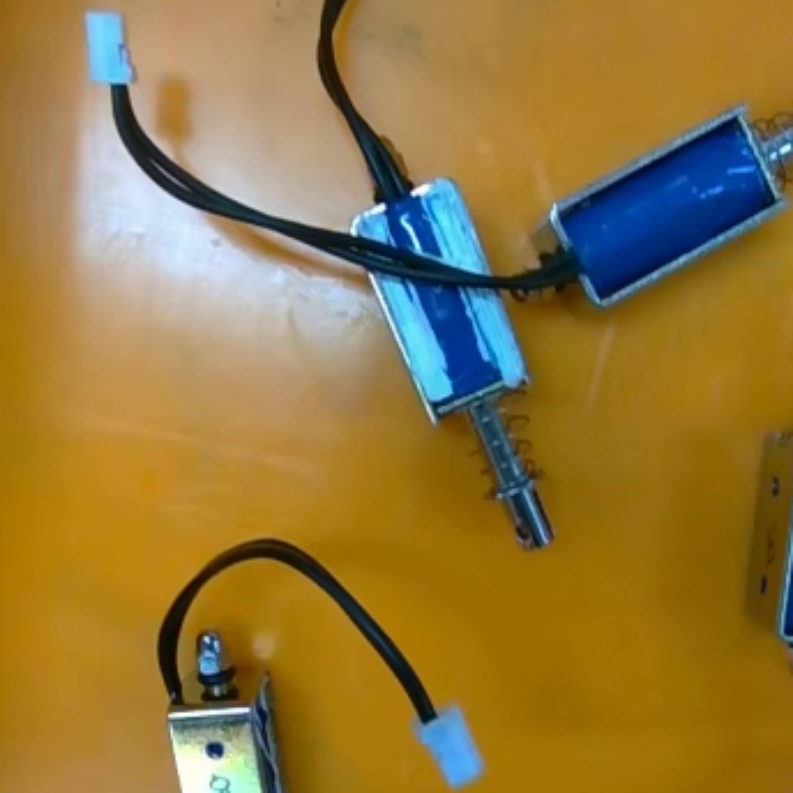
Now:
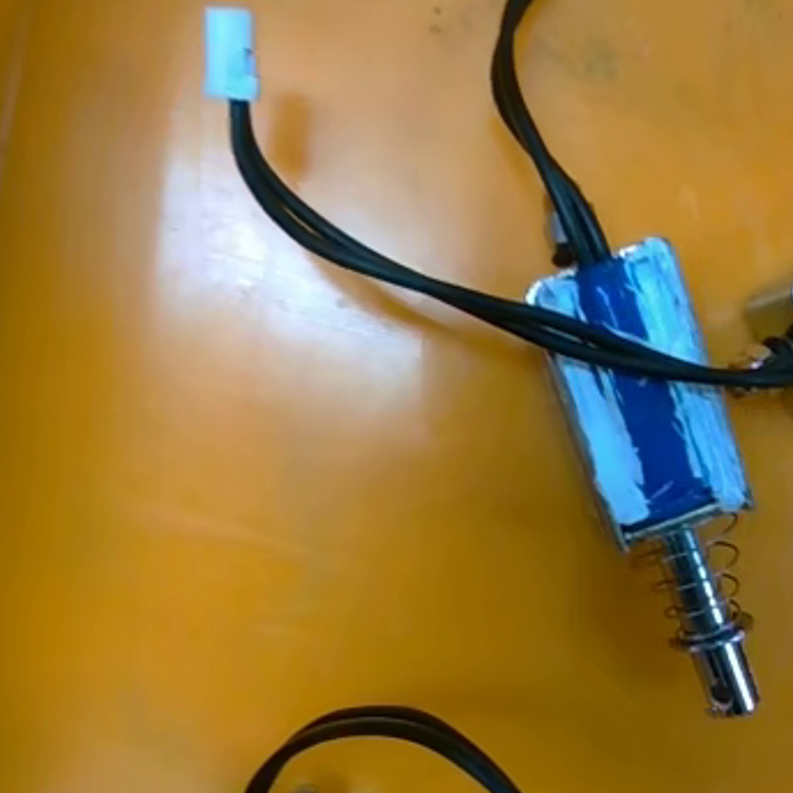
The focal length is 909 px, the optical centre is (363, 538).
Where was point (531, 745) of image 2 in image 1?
[390, 590]
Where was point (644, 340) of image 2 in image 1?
[439, 257]
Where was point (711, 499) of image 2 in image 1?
[499, 377]
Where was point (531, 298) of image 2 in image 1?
[354, 229]
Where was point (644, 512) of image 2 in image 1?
[449, 391]
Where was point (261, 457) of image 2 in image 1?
[162, 370]
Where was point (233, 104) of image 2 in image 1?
[114, 88]
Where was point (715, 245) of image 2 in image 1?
[506, 183]
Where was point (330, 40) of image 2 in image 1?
[195, 30]
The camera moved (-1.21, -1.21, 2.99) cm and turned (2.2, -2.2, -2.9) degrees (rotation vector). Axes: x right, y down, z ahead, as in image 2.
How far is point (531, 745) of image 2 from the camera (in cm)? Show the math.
Same point in image 1: (390, 590)
Lens distortion: small
With the camera's turn undone = (390, 590) rotated by (-2.2, 2.2, 2.9) degrees = (422, 627)
Shift in y = 627 - 745 = -118 px
Pixels from centre = 627 - 538 = 89 px
Depth = (focal length * move down - pixels from centre * move ahead) / shift = (909 * (-1.21) - 89 * 2.99) / (-118) = (-1099.89 - 266.11) / (-118) = -1366 / (-118) = 11.6 cm
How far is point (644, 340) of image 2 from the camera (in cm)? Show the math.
Same point in image 1: (439, 257)
Lens distortion: small
With the camera's turn undone = (439, 257) rotated by (-2.2, 2.2, 2.9) degrees = (486, 299)
Shift in x = 486 - 644 = -158 px
Pixels from centre = 486 - 363 = 123 px
Depth = (focal length * move right - pixels from centre * move ahead) / shift = (909 * (-1.21) - 123 * 2.99) / (-158) = (-1099.89 - 367.77) / (-158) = -1467.66 / (-158) = 9.3 cm
